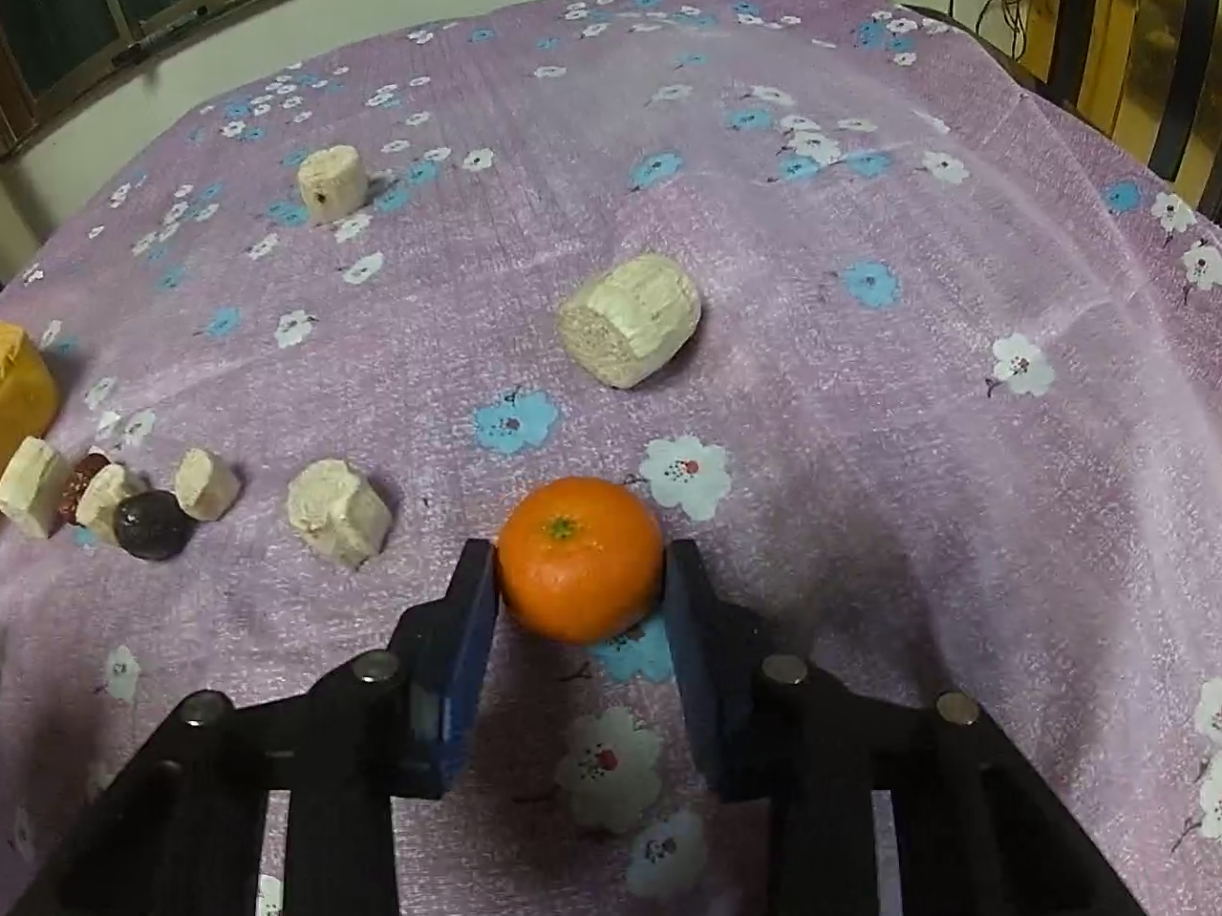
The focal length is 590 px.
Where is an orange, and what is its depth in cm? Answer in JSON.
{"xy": [580, 550], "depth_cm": 10.5}
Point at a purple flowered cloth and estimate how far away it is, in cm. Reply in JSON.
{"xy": [989, 416], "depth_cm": 12.8}
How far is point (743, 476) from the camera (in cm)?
13.6
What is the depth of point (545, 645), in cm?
11.9
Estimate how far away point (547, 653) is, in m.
0.118
